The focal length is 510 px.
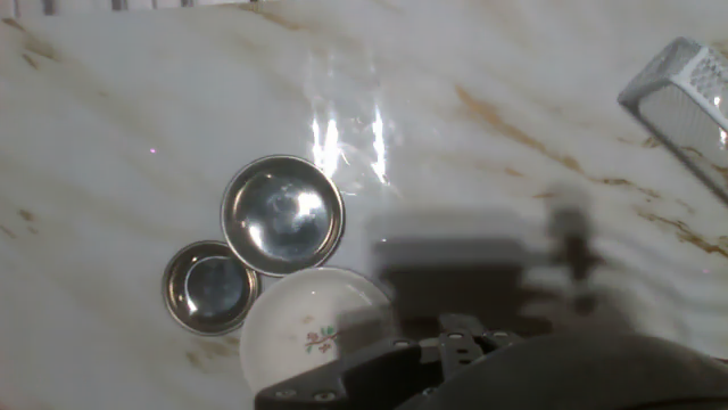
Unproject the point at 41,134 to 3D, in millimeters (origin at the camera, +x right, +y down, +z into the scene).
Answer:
(-215, -47, 336)

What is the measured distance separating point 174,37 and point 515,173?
0.24 metres

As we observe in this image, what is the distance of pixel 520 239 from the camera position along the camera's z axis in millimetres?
337

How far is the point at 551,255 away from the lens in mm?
338

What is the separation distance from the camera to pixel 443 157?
13.22 inches

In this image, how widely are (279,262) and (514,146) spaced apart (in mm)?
171

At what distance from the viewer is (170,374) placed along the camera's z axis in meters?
0.34

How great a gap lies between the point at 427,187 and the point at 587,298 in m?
0.13

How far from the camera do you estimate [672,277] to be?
13.28 inches

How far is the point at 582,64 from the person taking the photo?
1.091ft

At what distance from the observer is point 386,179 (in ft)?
1.10

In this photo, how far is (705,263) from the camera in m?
0.34

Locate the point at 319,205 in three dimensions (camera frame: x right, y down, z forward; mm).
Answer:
(-34, -1, 333)

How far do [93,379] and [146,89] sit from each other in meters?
0.20

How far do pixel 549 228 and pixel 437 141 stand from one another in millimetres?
93

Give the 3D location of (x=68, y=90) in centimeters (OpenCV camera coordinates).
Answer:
(-19.6, -7.5, 33.5)

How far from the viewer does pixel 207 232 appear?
33.8 cm

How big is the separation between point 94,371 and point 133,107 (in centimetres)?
17.6
